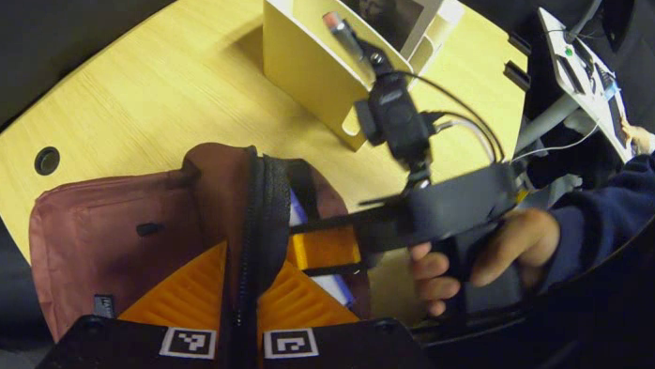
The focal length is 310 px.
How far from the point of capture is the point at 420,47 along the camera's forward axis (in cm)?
38.4

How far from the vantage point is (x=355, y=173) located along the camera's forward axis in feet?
1.526

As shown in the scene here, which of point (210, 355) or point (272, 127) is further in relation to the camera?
point (272, 127)

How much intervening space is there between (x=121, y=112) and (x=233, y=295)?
450mm

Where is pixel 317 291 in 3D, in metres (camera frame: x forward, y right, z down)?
(0.114, -0.001, 0.048)

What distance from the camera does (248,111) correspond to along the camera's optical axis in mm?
448

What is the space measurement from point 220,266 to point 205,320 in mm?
37

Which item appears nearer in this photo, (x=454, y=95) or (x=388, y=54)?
(x=388, y=54)

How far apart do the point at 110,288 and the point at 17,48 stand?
0.419 metres

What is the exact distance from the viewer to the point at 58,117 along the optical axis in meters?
0.353

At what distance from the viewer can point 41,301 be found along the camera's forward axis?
0.708ft

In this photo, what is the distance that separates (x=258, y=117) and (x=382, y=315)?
402 millimetres

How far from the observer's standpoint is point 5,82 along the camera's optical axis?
0.765 feet

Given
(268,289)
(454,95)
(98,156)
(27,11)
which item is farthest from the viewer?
(454,95)

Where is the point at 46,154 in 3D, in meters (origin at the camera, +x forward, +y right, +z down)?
(0.335, -0.455, -0.034)

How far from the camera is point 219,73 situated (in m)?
0.452

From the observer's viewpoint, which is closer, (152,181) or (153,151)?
(152,181)

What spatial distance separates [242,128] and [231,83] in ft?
0.324

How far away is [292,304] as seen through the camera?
0.343 feet

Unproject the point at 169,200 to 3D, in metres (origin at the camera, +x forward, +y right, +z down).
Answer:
(0.329, -0.188, 0.028)

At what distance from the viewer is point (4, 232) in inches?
12.26

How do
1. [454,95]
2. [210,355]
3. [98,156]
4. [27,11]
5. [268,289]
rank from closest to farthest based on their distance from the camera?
[210,355], [268,289], [27,11], [98,156], [454,95]

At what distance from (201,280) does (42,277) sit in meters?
0.316
